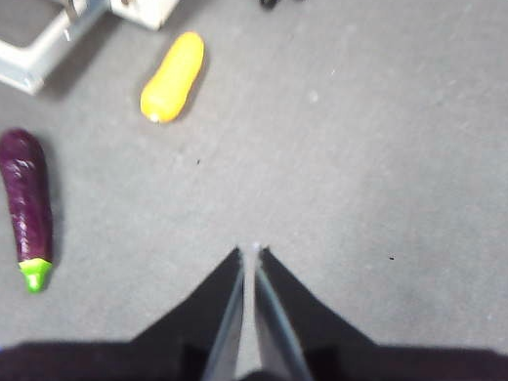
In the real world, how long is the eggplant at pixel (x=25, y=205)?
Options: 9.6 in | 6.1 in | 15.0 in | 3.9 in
6.1 in
